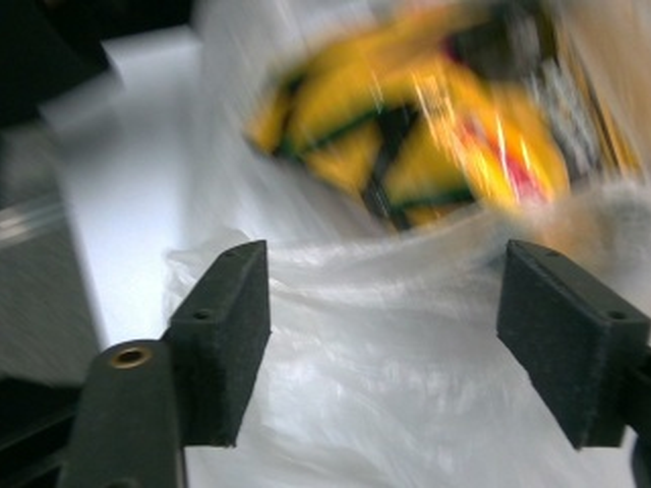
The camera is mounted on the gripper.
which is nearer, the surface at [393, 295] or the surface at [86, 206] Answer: The surface at [393, 295].
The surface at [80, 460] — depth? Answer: 0.051 m.
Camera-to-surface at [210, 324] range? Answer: 0.070 m.
